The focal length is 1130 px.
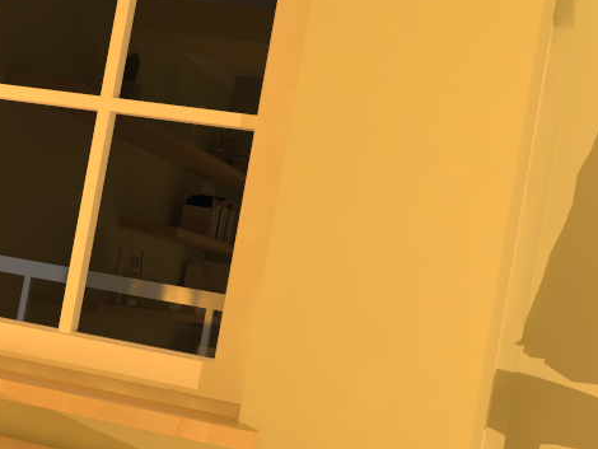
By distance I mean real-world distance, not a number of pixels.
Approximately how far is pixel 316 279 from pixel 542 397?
58.3 inches

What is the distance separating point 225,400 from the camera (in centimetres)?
242

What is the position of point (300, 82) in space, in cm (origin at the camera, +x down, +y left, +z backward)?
(-29, 0, -233)

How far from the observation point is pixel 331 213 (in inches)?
89.8

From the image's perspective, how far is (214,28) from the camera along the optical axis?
8.36 ft

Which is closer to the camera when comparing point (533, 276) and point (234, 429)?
point (234, 429)

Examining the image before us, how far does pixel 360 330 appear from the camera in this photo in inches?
88.1

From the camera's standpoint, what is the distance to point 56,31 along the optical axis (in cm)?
264

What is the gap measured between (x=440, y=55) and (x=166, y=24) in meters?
0.67

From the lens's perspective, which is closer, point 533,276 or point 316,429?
point 316,429

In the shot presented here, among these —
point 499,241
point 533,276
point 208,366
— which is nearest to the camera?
point 499,241

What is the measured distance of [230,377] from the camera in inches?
95.2

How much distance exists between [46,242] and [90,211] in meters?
0.14

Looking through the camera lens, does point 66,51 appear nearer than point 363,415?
No

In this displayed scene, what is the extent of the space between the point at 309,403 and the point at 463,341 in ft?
1.08

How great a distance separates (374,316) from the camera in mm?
2236

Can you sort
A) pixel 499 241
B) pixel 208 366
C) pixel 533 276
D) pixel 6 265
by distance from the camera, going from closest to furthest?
1. pixel 499 241
2. pixel 208 366
3. pixel 6 265
4. pixel 533 276

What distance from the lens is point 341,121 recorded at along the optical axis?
2.30 metres

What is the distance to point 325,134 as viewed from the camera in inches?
90.6

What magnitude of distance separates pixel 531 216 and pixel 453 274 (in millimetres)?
1402

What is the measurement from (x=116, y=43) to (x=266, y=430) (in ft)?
3.14

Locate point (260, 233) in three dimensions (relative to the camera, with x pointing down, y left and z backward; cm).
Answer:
(2, 8, -244)

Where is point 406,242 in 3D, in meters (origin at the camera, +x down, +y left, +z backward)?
(0.04, -0.21, -2.24)
